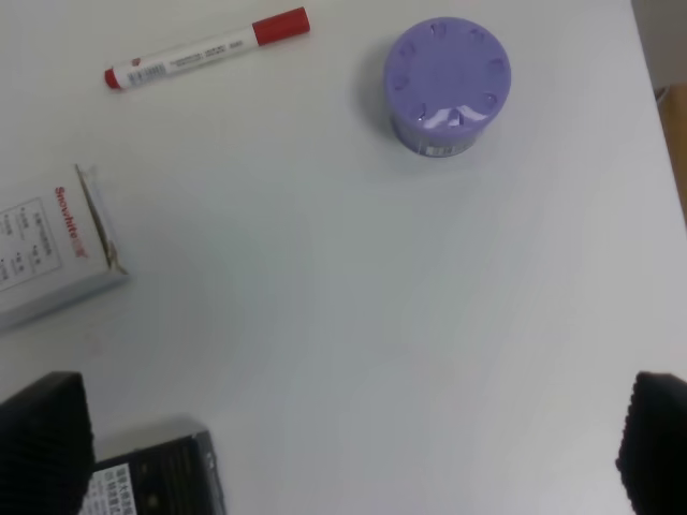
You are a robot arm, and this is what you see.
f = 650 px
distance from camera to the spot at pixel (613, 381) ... 40.0 cm.
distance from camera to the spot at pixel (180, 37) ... 46.5 cm.
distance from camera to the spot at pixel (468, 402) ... 40.1 cm.
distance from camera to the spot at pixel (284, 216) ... 43.3 cm.
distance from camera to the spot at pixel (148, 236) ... 43.3 cm.
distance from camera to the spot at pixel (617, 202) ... 42.6 cm.
